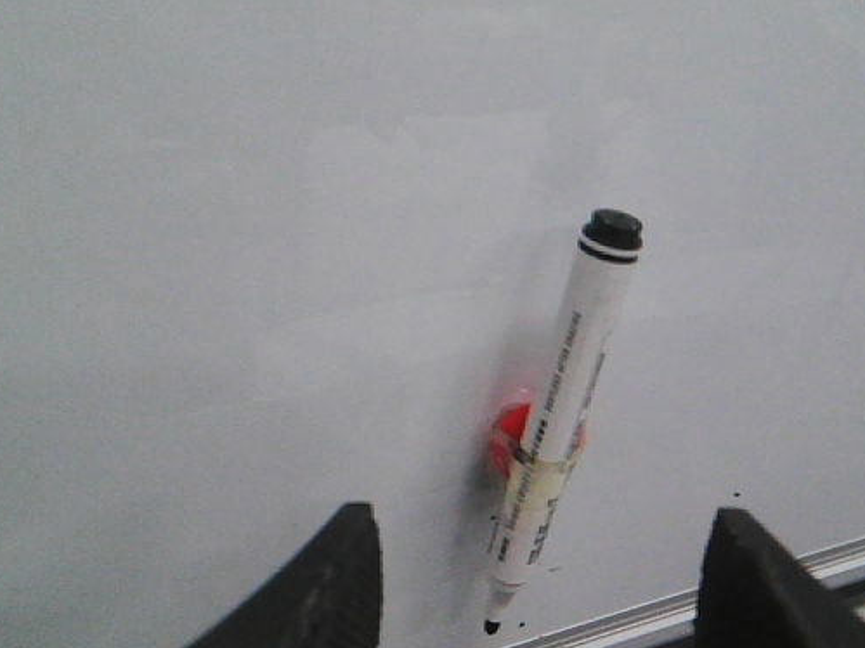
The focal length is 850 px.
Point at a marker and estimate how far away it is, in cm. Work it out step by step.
Location: (546, 456)
Edges: (529, 415), (580, 430)
Apparent span = sqrt((580 - 529)^2 + (430 - 415)^2) = 53 px
Real span ≈ 1.4 cm
Depth = focal length * real span / apparent span = 850 * 1.4 / 53 = 22.5 cm
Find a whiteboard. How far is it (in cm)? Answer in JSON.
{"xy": [299, 174], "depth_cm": 19.0}
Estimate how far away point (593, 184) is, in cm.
21.7
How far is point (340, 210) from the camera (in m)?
0.197
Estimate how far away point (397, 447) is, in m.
0.237
